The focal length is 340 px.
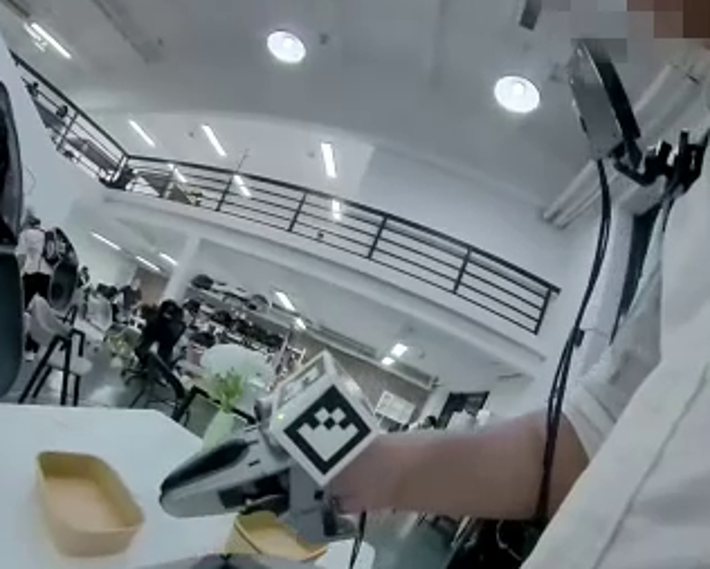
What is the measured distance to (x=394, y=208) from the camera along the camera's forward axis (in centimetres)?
526.6

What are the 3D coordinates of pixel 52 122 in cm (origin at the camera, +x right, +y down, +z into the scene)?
(-424.9, -293.8, 397.1)

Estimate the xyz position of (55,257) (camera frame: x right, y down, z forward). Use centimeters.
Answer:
(-247.3, -42.0, 224.4)

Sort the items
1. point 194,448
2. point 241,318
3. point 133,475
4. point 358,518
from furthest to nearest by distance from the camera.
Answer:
point 241,318 → point 194,448 → point 133,475 → point 358,518

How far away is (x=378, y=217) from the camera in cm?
518.6

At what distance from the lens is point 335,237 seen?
5100 mm

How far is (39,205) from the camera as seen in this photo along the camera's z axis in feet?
9.949

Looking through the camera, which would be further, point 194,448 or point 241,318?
point 241,318

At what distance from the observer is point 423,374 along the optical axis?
5.443 metres

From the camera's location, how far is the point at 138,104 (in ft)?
16.550

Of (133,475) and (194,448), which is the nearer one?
(133,475)

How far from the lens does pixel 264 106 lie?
514.9cm

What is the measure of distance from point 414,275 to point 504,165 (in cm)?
204.7

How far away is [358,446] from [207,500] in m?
0.133

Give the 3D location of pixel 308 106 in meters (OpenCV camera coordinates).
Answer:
(-0.532, -2.621, 5.074)

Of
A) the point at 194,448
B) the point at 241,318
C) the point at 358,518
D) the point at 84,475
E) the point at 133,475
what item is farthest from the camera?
the point at 241,318

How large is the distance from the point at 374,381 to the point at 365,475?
518.1 cm

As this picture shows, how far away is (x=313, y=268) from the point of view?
4.850 metres

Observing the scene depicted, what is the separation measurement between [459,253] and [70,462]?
5.112 m

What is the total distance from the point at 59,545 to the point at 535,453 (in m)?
0.478

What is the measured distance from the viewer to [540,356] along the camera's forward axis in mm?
4540

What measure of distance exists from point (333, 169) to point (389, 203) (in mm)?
1046
